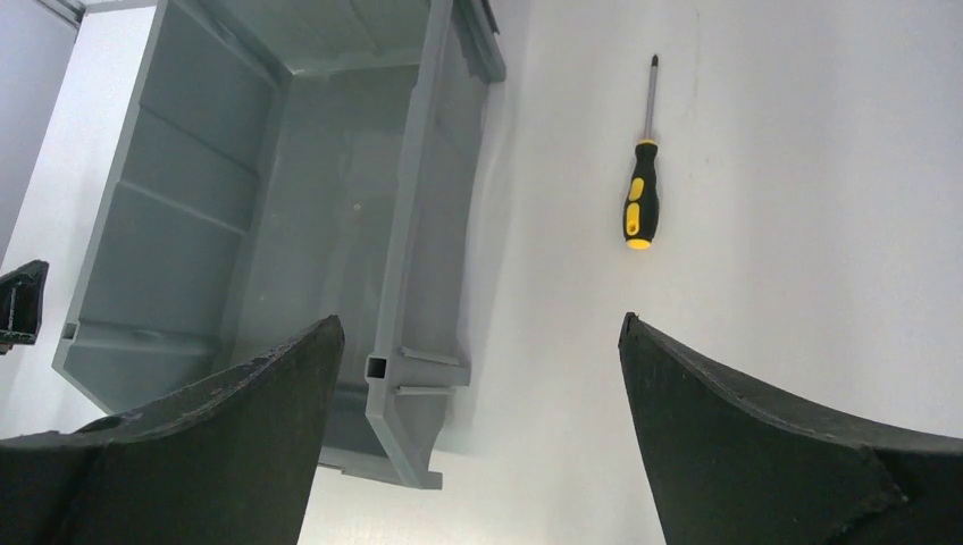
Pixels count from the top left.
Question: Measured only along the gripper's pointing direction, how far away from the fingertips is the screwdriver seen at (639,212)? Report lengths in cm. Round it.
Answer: The screwdriver seen at (639,212) is 22 cm ahead.

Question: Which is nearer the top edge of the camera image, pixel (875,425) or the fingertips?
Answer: The fingertips are nearer the top of the camera image than pixel (875,425).

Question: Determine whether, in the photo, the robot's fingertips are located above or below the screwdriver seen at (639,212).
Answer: In the photo, the robot's fingertips are below the screwdriver seen at (639,212).

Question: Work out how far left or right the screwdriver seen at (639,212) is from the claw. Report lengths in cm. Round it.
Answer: From here, 14 cm right.

